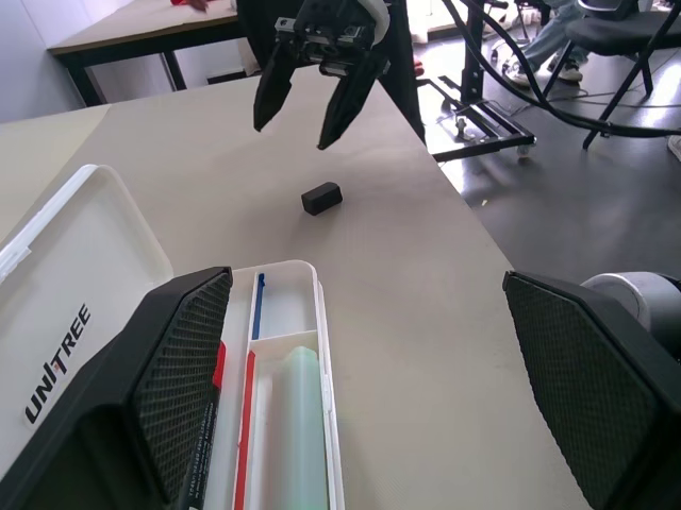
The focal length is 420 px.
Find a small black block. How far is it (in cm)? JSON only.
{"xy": [325, 196], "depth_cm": 33.7}
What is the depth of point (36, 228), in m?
0.141
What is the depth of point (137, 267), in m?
0.207
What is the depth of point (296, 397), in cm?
20.1
